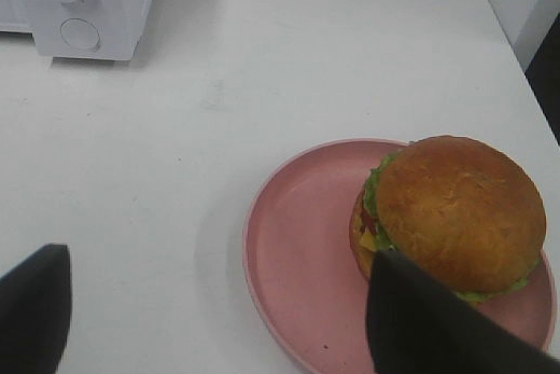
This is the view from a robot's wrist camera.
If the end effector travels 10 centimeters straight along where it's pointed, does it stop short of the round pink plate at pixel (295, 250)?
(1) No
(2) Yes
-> 2
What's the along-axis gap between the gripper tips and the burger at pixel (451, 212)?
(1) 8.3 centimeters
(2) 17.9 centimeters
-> 2
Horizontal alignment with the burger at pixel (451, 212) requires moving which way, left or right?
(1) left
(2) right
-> 2
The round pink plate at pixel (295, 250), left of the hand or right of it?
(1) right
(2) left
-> 1
